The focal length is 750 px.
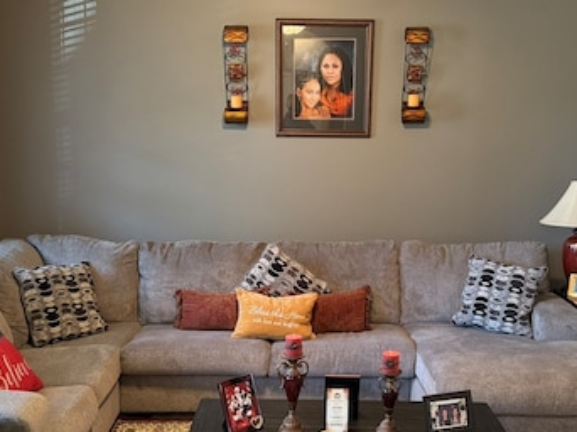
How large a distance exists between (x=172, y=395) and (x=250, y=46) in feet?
6.89

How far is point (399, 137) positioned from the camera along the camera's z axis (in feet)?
15.3

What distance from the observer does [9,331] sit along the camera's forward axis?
3.71 m

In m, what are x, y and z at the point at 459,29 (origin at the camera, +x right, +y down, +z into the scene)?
(1.02, -1.10, 4.58)

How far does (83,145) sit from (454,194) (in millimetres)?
2307

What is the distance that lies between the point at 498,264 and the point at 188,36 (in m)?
2.26

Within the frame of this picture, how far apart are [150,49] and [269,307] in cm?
175

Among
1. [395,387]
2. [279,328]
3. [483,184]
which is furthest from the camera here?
[483,184]

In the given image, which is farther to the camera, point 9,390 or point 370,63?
point 370,63

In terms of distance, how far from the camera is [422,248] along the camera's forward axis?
4.44 m

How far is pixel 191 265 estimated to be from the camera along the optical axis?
14.3 feet

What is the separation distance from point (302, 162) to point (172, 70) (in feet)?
3.12

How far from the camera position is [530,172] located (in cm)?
467

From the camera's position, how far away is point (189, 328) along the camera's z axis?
4.14 meters

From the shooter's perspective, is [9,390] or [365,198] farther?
[365,198]

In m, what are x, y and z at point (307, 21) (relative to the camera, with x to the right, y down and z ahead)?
(0.12, -1.14, 4.56)

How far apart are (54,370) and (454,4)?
306cm

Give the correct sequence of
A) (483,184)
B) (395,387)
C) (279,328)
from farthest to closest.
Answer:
(483,184)
(279,328)
(395,387)

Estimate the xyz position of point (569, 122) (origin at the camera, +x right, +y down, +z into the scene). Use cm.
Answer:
(173, -57, 464)

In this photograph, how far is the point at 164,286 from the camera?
4.33 metres

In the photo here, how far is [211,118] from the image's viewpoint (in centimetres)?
466

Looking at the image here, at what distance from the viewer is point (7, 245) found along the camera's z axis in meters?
4.22

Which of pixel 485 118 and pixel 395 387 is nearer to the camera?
pixel 395 387
